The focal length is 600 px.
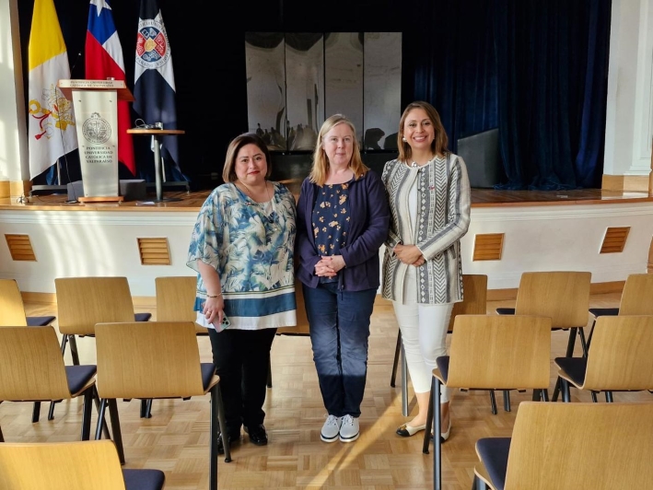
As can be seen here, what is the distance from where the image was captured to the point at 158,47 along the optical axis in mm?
6891

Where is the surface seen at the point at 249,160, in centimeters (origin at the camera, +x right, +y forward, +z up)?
(-31, 241, 34)

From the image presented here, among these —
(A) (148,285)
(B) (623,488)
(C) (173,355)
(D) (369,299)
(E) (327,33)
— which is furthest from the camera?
(E) (327,33)

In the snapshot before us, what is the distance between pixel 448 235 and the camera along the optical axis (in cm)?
250

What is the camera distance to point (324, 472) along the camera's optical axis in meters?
2.47

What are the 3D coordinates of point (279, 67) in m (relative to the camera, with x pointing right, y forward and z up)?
(-0.70, 8.90, 2.63)

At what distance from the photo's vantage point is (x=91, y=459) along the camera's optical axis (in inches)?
50.6

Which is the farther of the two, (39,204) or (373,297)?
(39,204)

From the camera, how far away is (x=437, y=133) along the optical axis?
255 centimetres

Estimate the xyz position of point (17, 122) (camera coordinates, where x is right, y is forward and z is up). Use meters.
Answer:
(-3.19, 6.20, 1.27)

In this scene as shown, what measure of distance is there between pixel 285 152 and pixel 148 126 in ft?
10.6

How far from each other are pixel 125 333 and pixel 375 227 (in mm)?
1050

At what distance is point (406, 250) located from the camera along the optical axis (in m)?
2.53

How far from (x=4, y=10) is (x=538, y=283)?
19.5 feet

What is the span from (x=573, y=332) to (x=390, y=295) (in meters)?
1.08

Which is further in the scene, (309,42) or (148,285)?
(309,42)

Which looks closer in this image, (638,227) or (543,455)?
(543,455)

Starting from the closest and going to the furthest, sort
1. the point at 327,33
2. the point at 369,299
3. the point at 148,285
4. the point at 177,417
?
1. the point at 369,299
2. the point at 177,417
3. the point at 148,285
4. the point at 327,33

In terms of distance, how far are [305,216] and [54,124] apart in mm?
5107

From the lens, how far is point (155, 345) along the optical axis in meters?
2.12

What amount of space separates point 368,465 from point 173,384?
913 mm

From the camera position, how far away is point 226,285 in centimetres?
243

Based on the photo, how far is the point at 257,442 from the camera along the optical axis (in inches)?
106
